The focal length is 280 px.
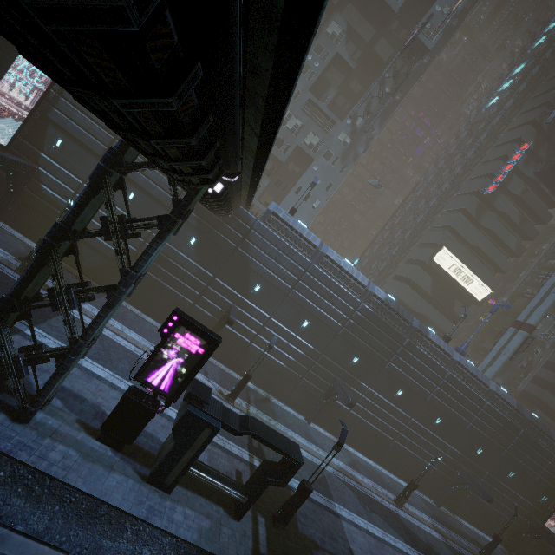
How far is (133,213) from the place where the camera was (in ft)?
71.8

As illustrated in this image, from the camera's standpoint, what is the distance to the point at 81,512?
9.11 m

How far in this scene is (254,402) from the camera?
22.4m

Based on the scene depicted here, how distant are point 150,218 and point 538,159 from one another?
2063 inches

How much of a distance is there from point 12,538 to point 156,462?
450 cm

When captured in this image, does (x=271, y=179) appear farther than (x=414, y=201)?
No

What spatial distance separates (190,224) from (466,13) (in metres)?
46.6

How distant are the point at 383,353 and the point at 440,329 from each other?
2093 cm

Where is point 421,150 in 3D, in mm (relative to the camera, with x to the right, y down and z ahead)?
(33165, -29357, 64125)

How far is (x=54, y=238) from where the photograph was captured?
8.99m

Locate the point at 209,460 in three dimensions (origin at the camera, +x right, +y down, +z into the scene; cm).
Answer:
(-345, 924, 1405)

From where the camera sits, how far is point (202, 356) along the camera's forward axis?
37.0 ft

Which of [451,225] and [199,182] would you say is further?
[451,225]

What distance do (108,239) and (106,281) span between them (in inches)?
609

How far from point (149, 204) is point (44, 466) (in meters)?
17.7

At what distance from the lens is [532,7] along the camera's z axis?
206 ft

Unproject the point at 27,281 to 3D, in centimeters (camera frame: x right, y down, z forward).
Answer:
(-828, 13, 919)

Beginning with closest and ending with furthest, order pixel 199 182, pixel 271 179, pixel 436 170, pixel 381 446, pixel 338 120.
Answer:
pixel 199 182 < pixel 381 446 < pixel 338 120 < pixel 271 179 < pixel 436 170

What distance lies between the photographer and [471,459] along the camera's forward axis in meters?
30.2

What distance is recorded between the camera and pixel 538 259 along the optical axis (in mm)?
49625

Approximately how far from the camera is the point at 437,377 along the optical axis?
90.5 feet

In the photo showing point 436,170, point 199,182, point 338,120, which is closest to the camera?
point 199,182

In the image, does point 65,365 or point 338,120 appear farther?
point 338,120
